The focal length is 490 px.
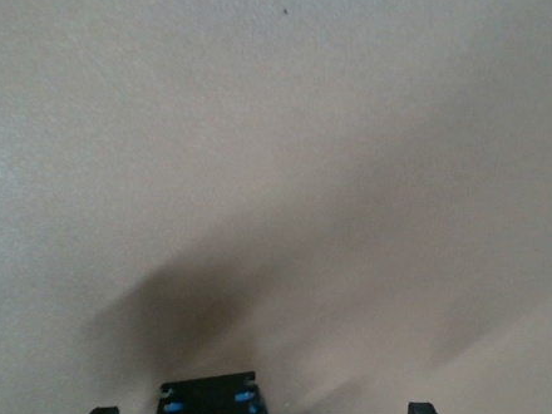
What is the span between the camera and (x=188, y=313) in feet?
0.522

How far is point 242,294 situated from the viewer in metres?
0.160

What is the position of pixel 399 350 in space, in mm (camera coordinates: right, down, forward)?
(46, 53, 175)

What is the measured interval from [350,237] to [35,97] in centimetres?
10.2

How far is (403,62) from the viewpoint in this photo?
151mm

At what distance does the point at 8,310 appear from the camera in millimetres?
149

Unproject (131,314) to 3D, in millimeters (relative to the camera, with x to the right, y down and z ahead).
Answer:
(-46, 34, 156)

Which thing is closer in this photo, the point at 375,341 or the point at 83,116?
the point at 83,116

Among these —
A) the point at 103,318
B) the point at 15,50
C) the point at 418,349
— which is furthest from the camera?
the point at 418,349

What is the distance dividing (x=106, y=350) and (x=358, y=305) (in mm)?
85

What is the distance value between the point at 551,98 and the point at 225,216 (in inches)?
4.59

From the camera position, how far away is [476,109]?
15.9 centimetres

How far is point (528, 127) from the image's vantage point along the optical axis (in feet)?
0.534

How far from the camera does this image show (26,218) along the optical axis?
0.473ft

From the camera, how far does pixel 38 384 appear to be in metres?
0.156

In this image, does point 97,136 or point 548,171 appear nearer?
point 97,136

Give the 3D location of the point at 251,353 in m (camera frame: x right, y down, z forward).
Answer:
(-0.008, 0.051, 0.166)

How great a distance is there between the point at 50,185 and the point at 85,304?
38 mm

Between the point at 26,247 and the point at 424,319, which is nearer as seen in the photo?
the point at 26,247

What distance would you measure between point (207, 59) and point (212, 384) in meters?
0.104

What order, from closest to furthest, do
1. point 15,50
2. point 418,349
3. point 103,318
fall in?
point 15,50 → point 103,318 → point 418,349

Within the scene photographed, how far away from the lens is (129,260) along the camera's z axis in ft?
0.498

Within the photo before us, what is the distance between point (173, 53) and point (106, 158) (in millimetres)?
36
